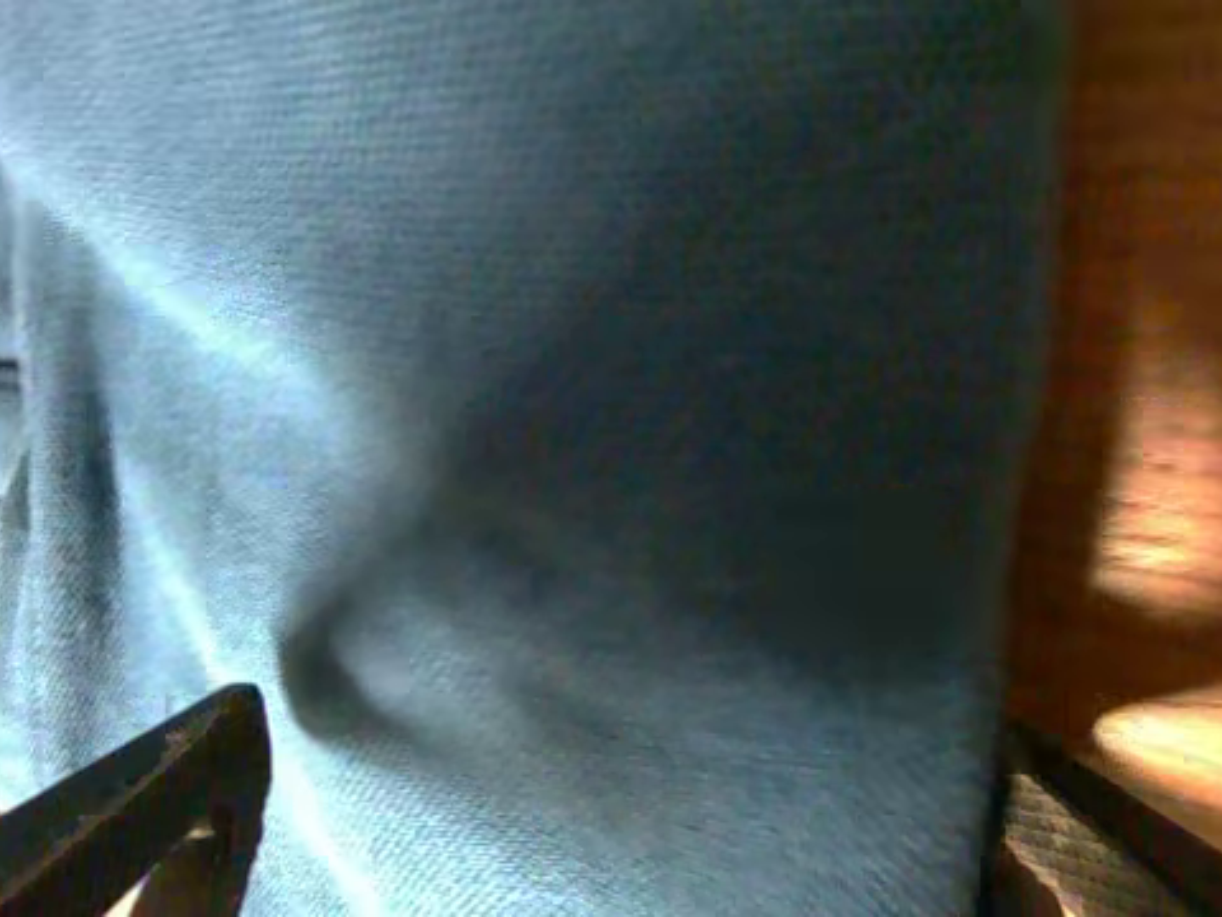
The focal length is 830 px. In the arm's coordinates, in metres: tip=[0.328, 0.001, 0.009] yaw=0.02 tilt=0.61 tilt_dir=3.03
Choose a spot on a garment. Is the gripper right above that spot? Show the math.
Garment: pixel (525, 334)
Spot straight below the gripper: (604, 758)
Offset right in the picture ≈ -0.012 m
Offset up in the picture ≈ 0.047 m
Picture right, in the arm's axes = (cos(yaw), sin(yaw)) = (cos(0.02), sin(0.02)) = (1.000, 0.020)
Picture up, in the arm's axes = (-sin(yaw), cos(yaw)) = (-0.020, 1.000)
Move = offset right × picture right + offset up × picture up = -0.012 × (1.000, 0.020) + 0.047 × (-0.020, 1.000) = (-0.013, 0.047) m
Goal = tip + move = (0.328, 0.001) + (-0.013, 0.047) = (0.315, 0.048) m
Length of the move = √((-0.013)² + 0.047²) = 0.049 m
Lined up (within 0.02 m)? 0.049 ≥ 0.02, so no
